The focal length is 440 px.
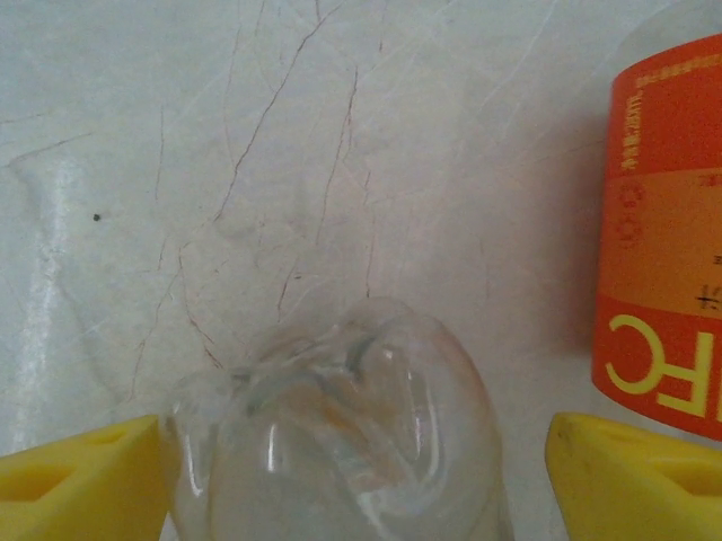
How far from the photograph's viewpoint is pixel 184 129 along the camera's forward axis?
115 mm

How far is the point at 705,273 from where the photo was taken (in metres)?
0.083

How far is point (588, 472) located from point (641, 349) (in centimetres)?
3.2

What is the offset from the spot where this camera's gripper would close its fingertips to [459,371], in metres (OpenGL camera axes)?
(0.027, 0.008, -0.030)

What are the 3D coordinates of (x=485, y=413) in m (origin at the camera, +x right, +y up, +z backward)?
(0.036, -0.039, -0.123)

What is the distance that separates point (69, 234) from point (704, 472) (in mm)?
141

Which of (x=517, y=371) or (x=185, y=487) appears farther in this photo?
(x=517, y=371)

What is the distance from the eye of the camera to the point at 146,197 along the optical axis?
114 millimetres

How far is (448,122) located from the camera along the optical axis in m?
0.123

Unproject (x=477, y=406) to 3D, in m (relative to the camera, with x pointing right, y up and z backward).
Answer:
(0.033, -0.037, -0.121)

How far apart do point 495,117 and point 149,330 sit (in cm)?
11.1

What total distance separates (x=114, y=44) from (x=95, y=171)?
33mm

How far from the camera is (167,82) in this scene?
11.3 centimetres

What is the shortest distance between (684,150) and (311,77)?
87 millimetres

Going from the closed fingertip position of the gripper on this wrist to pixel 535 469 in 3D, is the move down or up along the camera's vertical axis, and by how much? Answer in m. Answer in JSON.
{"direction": "down", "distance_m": 0.024}

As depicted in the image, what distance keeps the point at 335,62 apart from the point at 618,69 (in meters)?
0.083

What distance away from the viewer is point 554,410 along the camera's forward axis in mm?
131

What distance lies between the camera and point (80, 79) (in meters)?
0.111

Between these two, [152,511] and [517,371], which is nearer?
[152,511]

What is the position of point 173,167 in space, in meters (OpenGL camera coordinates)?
(-0.047, 0.027, -0.115)

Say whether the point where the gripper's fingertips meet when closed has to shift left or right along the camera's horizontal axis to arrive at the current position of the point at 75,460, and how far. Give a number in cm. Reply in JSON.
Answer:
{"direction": "left", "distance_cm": 4.7}

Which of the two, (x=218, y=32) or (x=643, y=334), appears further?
(x=218, y=32)

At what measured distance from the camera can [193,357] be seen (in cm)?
11.7

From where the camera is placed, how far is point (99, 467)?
6.8cm

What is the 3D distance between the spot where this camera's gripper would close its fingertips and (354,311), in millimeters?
38
